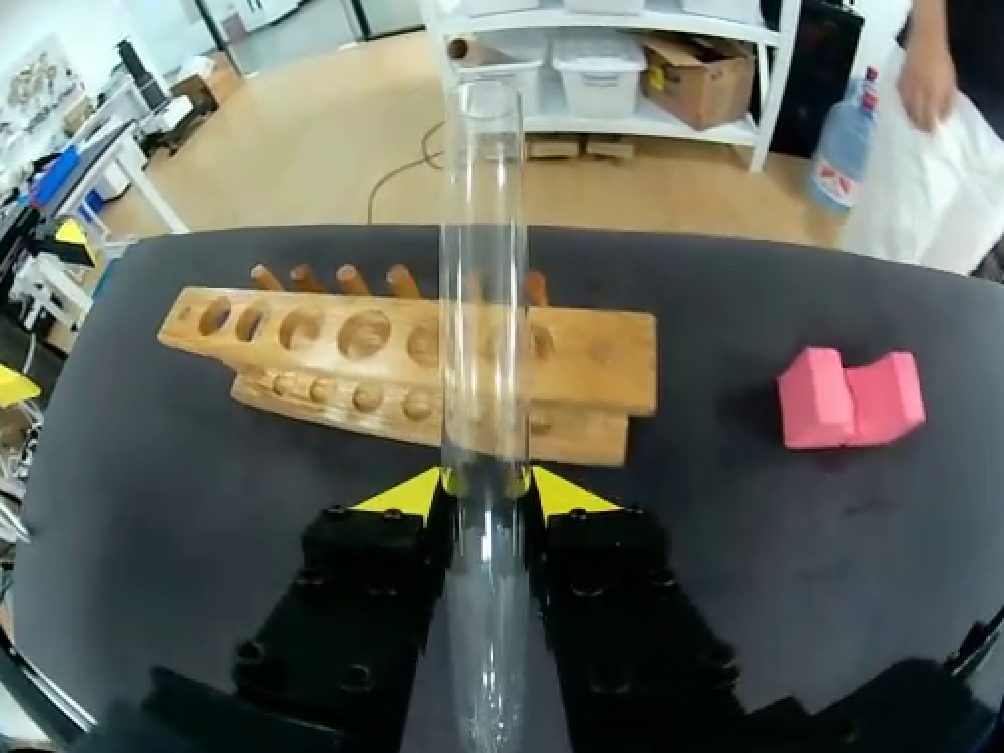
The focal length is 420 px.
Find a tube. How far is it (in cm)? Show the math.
Position in the image: (482, 219)
Edges: (444, 421), (527, 421)
Apparent size = 527 - 444 = 83 px
Real size ≈ 2.0 cm
Distance = focal length * real size / apparent size = 420 * 2.0 / 83 = 10.1 cm
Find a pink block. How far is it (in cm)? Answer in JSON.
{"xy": [814, 392], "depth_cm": 15.7}
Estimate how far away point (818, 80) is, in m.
1.017
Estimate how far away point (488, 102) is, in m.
0.109
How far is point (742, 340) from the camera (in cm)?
21.7
